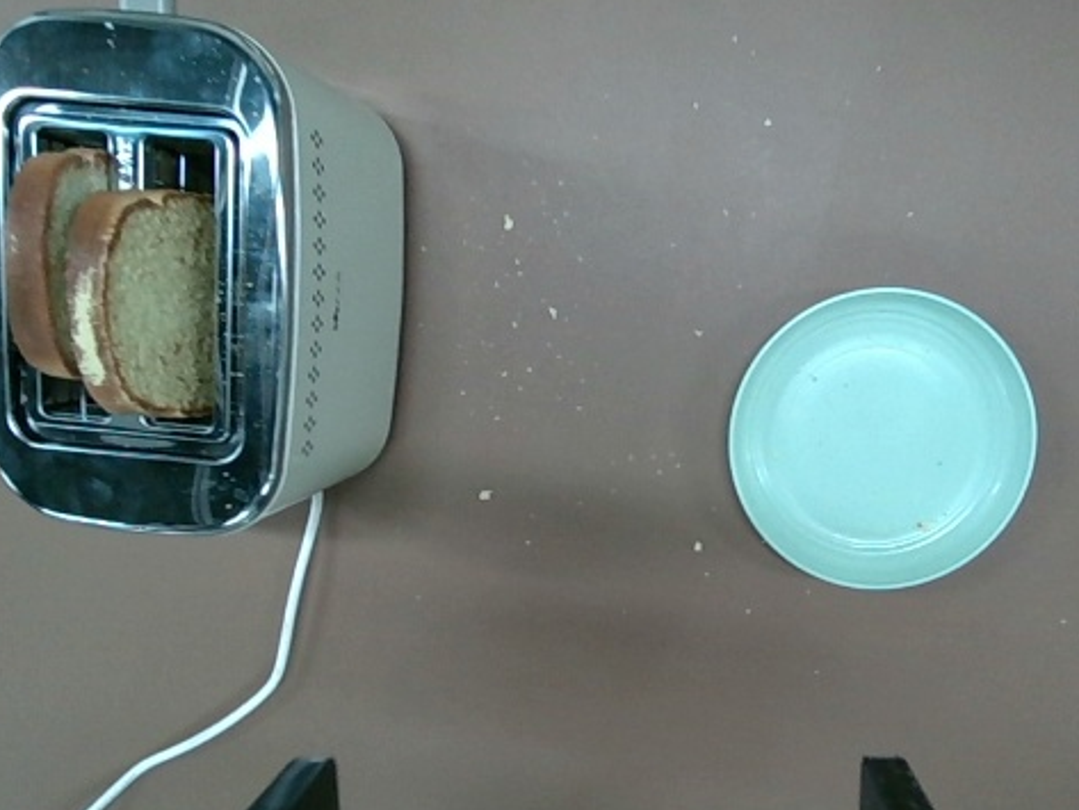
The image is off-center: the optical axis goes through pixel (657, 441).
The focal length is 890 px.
Question: xyz of the toaster relative to the camera, in inches, axes x forward, y left, z up.
Answer: 15.9, 8.5, 6.1

Question: Estimate the camera-relative 3D coordinates of the bread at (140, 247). Units: inches. Axes: x forward, y left, z up.
Answer: 15.5, 9.1, 3.4

